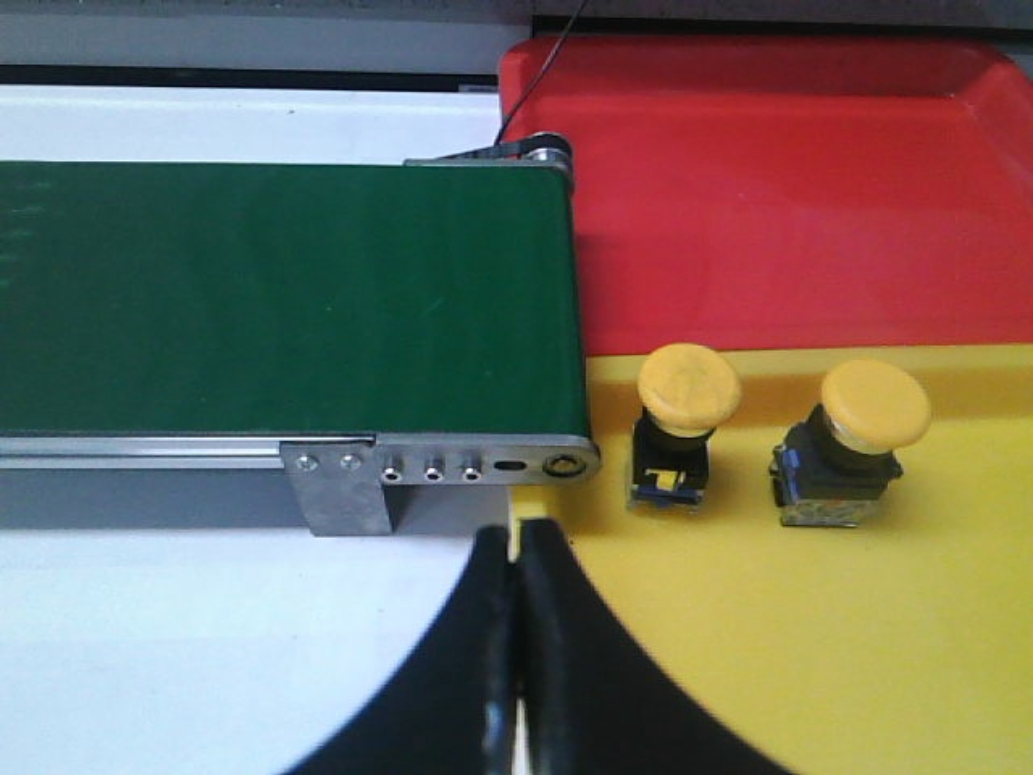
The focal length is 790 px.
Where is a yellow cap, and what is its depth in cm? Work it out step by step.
Pixel: (690, 391)
Opposite edges: (662, 347), (714, 425)
Size in the image = √((714 − 662)² + (425 − 347)²) = 94 px
Physical size ≈ 3.6 cm
Distance = focal length × physical size ÷ size in the image = 790 × 3.6 ÷ 94 = 30.3 cm
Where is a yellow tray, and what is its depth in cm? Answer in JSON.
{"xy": [865, 649], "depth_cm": 30.4}
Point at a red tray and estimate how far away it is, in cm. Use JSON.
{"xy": [786, 192], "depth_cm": 46.8}
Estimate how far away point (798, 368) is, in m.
0.351
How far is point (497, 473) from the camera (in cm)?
29.0
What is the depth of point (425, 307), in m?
0.317
